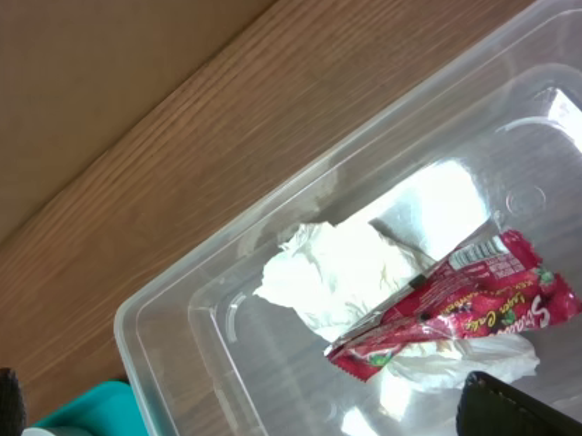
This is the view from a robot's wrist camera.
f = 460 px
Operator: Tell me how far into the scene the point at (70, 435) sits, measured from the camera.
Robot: roughly 39.3cm
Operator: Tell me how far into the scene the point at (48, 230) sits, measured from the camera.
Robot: roughly 47.0cm
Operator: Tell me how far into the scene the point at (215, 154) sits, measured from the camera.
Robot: roughly 39.4cm
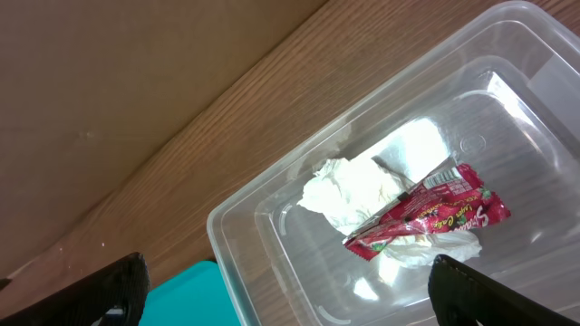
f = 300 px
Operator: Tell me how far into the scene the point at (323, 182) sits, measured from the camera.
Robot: roughly 31.4cm
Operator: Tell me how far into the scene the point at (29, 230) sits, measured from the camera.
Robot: roughly 56.0cm
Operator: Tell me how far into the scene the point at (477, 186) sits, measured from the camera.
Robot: roughly 25.3cm
